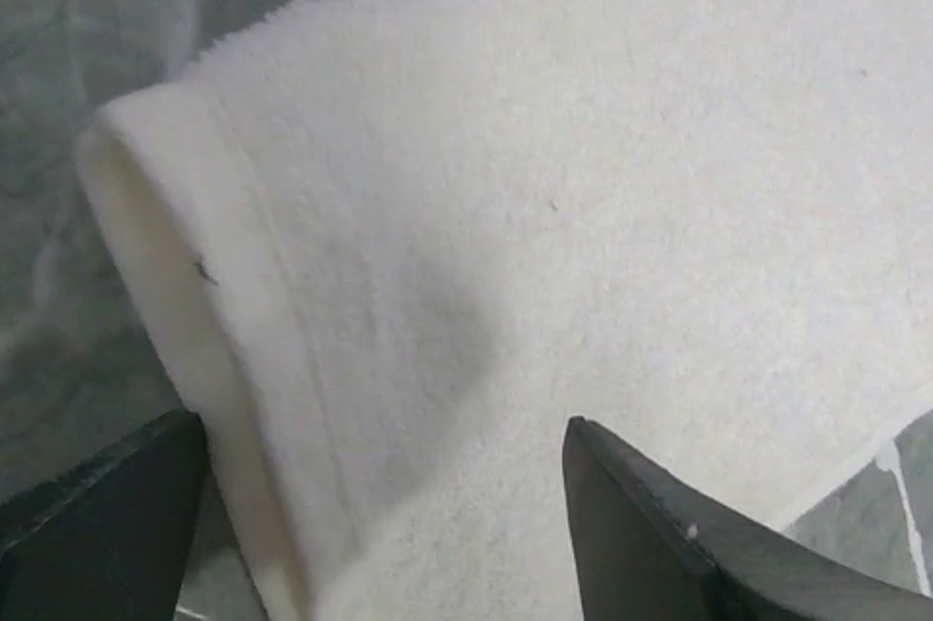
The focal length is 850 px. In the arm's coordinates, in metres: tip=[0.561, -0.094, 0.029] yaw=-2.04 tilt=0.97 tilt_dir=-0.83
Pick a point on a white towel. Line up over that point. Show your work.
White towel: pixel (684, 170)
Spot straight below the gripper: (358, 426)
Gap right in the image ≈ 0.084 m
Gap up in the image ≈ 0.056 m
Image right, in the arm's axes = (cos(yaw), sin(yaw)) = (cos(-2.04), sin(-2.04)) = (-0.452, -0.892)
Image up, in the arm's axes = (-sin(yaw), cos(yaw)) = (0.892, -0.452)
Move = gap right × image right + gap up × image up = 0.084 × (-0.452, -0.892) + 0.056 × (0.892, -0.452) = (0.012, -0.100) m
New position = tip + move = (0.561, -0.094) + (0.012, -0.100) = (0.573, -0.194) m
Length of the move = √(0.012² + (-0.100)²) = 0.101 m
Lined up to begin with (within 0.02 m)? 0.101 ≥ 0.02, so no
